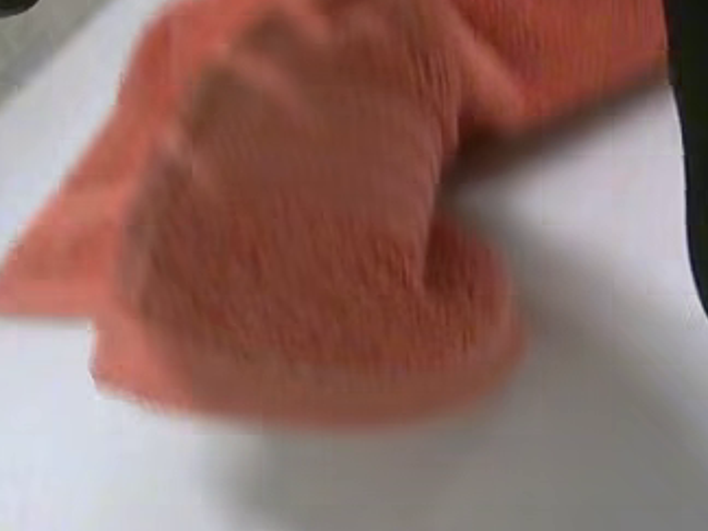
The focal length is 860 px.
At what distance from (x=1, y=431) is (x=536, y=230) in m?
0.220

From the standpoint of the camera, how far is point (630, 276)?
0.643 ft

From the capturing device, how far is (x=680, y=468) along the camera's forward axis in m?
0.165

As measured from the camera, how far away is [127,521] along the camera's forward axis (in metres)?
0.250

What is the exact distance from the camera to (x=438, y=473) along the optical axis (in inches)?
7.64

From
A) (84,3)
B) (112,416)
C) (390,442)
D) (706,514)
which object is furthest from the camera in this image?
(84,3)

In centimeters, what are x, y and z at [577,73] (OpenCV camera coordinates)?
(5.9, -5.1, 22.6)

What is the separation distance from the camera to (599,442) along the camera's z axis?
6.94 inches

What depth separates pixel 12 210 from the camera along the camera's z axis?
471 millimetres

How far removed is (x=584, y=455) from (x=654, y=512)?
18 mm

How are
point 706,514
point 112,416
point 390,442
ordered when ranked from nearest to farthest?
point 706,514 → point 390,442 → point 112,416

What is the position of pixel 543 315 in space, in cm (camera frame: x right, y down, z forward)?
(4.4, 1.1, 20.3)

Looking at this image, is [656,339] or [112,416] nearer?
[656,339]

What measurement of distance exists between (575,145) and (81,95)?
38.8 cm

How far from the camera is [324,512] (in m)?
0.207

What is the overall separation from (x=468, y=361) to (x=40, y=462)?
17.4 centimetres

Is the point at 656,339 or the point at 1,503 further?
the point at 1,503

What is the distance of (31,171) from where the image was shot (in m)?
0.498

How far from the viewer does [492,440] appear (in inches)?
7.51

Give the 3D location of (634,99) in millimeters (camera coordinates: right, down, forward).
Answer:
(75, -45, 229)

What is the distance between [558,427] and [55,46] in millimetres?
576

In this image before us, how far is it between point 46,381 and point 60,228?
9.8 cm

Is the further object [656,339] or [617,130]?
[617,130]
